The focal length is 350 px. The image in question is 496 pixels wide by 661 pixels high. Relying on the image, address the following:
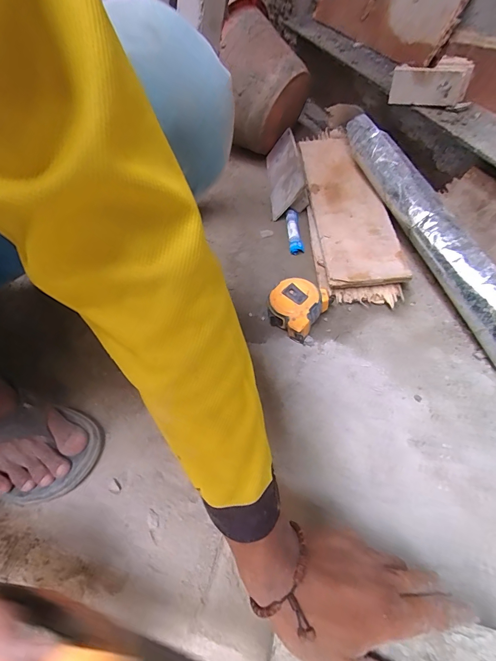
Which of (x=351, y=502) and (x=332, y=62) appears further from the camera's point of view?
(x=332, y=62)

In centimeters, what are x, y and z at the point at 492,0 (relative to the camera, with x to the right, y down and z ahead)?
(33.5, -45.2, 47.5)

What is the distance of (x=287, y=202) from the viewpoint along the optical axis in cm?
61.3

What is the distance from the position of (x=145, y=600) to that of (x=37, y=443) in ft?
0.682

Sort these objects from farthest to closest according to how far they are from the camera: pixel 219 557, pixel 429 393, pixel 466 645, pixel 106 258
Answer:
pixel 429 393, pixel 219 557, pixel 466 645, pixel 106 258

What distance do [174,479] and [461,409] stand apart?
0.361m

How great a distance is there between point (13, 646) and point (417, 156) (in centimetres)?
78.2

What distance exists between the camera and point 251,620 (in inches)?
13.21

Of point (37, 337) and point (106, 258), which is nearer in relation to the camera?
point (106, 258)

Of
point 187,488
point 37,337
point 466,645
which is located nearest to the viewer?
point 466,645

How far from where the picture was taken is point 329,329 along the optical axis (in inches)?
19.91

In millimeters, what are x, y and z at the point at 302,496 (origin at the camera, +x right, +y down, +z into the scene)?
(61, 186, 390)

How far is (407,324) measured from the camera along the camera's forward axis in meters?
0.504

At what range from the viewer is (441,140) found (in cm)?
54.3

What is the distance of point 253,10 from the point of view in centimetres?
61.1

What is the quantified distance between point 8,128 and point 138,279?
2.70 inches

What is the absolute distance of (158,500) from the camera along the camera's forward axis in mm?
390

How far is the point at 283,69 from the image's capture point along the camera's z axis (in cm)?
59.9

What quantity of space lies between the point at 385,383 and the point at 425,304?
154 millimetres

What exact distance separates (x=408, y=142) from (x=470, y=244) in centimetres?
26.1

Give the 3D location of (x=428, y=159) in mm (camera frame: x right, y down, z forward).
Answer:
(311, -294, 597)

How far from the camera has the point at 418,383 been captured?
455 mm
